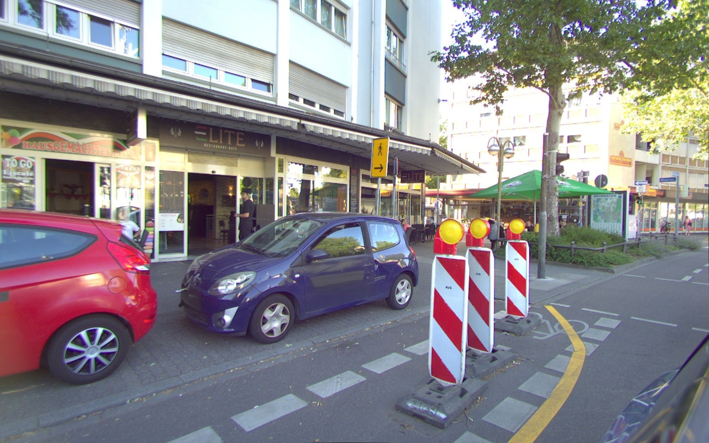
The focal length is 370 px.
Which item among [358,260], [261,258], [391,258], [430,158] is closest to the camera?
[261,258]

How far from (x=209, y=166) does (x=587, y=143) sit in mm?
30286

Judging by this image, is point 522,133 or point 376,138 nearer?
point 376,138

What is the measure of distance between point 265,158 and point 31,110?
5502 mm

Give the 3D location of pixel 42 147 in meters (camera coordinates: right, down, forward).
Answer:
(-6.16, -1.34, 7.35)

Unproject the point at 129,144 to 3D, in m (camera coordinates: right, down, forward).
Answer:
(-4.99, -1.59, 8.29)

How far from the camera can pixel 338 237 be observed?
6759 millimetres

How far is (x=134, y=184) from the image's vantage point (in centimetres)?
844

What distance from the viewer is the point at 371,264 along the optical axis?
206 inches

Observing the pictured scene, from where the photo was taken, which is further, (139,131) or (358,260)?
(139,131)

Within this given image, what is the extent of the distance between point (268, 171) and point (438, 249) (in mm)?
8856

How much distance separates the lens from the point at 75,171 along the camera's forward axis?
12161 mm

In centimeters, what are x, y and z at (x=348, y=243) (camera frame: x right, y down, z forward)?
(-2, 39, 568)

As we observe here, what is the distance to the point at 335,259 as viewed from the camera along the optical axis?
4.87m

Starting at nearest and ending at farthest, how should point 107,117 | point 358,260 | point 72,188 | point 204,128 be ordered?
point 358,260 → point 107,117 → point 204,128 → point 72,188

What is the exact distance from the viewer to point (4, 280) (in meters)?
2.79

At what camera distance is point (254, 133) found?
1036 centimetres

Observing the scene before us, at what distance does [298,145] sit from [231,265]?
760cm

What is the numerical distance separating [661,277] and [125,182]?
12772 millimetres

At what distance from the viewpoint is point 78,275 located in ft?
10.2

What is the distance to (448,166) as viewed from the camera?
1862 centimetres

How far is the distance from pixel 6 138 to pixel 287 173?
623 cm
